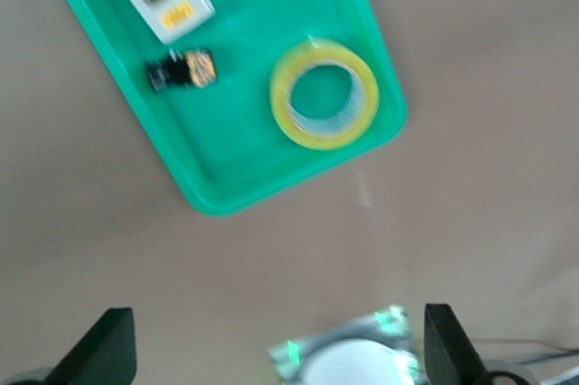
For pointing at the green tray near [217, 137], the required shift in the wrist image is up.
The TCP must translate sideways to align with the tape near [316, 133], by 13 mm to the right.
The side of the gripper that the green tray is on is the left.
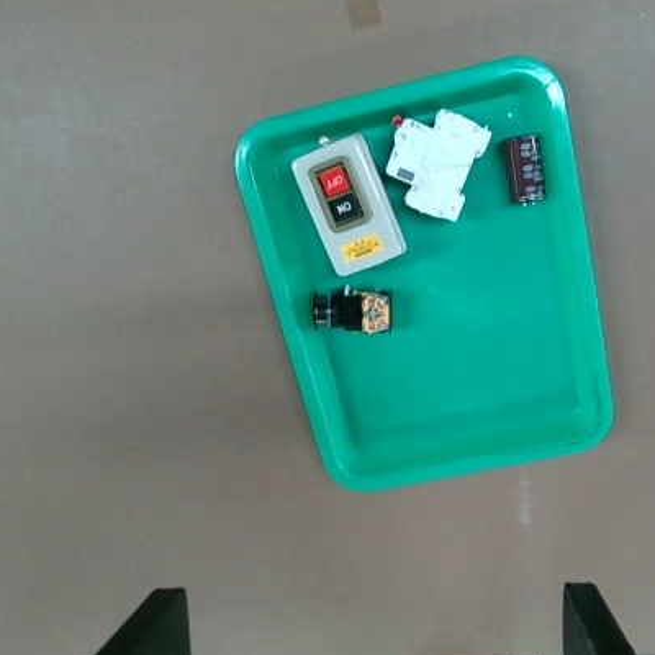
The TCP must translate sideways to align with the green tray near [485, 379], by 69 mm to the right.
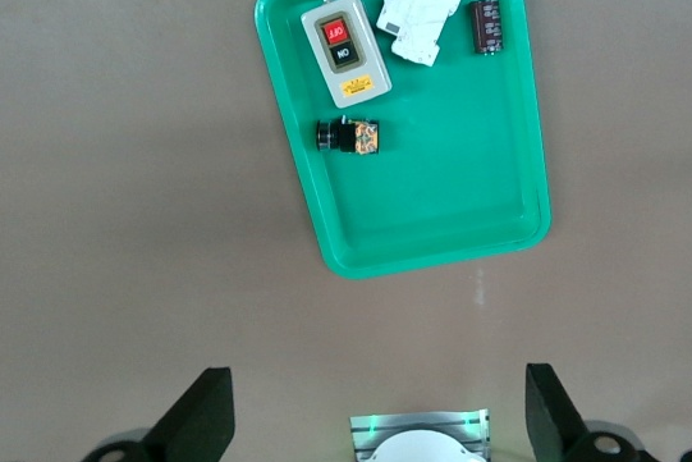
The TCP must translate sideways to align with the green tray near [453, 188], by 55 mm to the right.
